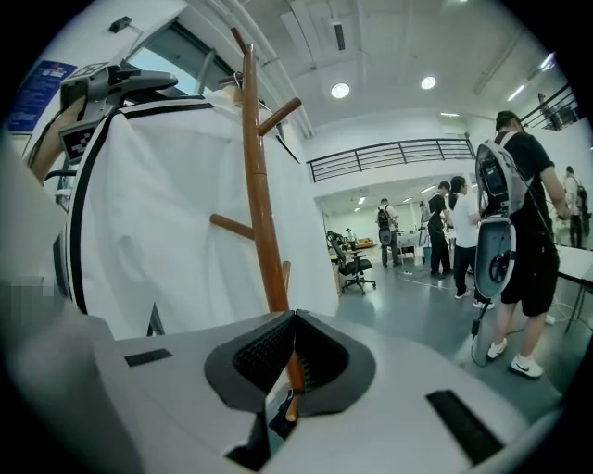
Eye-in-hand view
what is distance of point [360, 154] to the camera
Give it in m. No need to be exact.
Around 3.9 m
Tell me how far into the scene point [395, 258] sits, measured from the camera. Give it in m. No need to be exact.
Around 3.4 m
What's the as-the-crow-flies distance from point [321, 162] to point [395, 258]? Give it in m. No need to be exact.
Around 3.7 m
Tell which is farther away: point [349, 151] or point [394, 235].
Point [349, 151]
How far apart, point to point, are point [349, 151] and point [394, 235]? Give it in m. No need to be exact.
Around 3.0 m
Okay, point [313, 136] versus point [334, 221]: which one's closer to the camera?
Point [313, 136]
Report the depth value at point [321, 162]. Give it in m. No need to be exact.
Around 4.2 m
